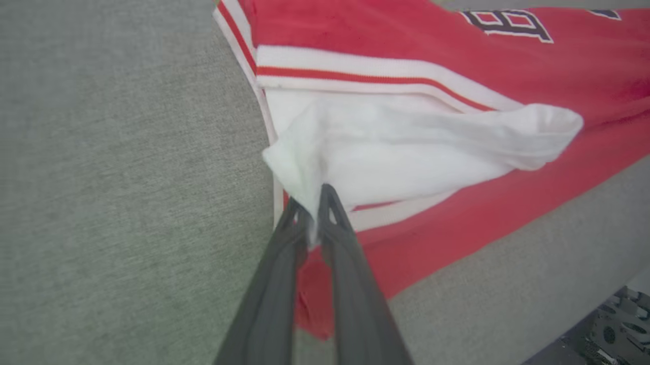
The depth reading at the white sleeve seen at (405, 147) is 12.5 cm.
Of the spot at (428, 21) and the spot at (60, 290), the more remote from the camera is the spot at (428, 21).
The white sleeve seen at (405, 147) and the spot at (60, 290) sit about 17.2 cm from each other.
